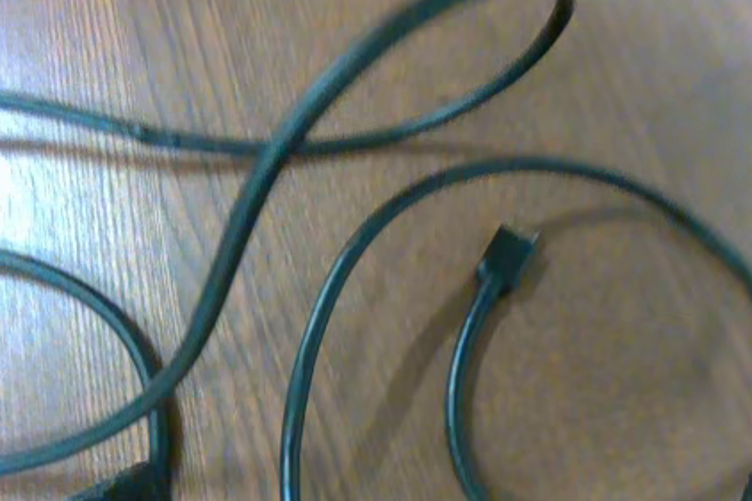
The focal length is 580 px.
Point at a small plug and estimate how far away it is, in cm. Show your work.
Location: (508, 252)
Opposite edges: (495, 282), (519, 234)
Size in pixels = √((519 - 495)² + (282 - 234)²) = 54 px
Physical size ≈ 2.0 cm
Distance = focal length × physical size / size in pixels = 580 × 2.0 / 54 = 21.5 cm
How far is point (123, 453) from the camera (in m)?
0.17
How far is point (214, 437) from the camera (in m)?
0.18
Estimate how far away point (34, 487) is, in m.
0.16
